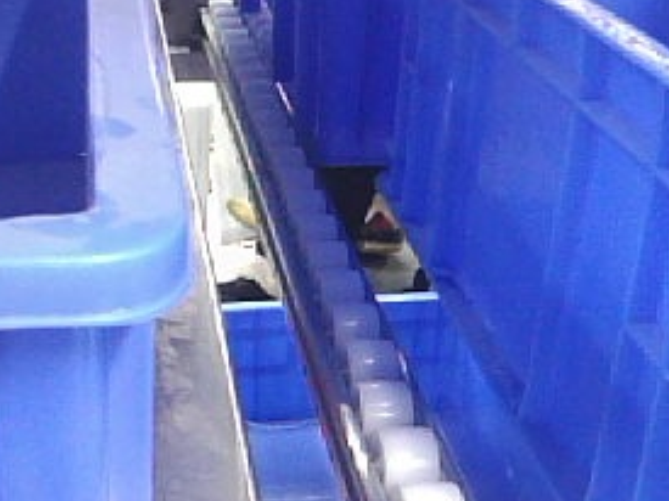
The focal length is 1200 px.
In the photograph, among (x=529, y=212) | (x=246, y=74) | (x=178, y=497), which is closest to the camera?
(x=178, y=497)

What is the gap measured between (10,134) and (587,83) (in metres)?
0.350

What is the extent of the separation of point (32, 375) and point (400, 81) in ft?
1.433

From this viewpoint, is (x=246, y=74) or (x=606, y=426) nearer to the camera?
(x=606, y=426)

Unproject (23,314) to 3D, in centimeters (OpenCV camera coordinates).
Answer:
(-5.4, 1.1, 20.3)

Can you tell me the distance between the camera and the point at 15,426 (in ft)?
0.746

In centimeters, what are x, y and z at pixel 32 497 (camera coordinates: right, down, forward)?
(-6.1, 5.0, 23.8)

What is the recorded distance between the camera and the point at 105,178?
9.10 inches

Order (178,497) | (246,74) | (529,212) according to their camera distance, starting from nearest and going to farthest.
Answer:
(178,497), (529,212), (246,74)

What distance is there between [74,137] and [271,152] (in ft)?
0.371

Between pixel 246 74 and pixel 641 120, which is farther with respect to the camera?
pixel 246 74

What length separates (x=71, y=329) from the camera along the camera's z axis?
0.215m

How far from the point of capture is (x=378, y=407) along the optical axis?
1.515 ft

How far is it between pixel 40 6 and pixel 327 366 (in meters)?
0.252

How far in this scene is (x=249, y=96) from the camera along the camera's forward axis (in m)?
0.775

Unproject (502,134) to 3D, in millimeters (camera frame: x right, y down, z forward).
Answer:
(65, -45, 490)

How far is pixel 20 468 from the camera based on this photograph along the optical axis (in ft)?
0.765

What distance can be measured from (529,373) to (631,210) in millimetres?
116

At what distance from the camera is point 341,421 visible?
1.562 ft

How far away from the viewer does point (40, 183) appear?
62.7 centimetres

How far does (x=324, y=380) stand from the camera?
51.6cm
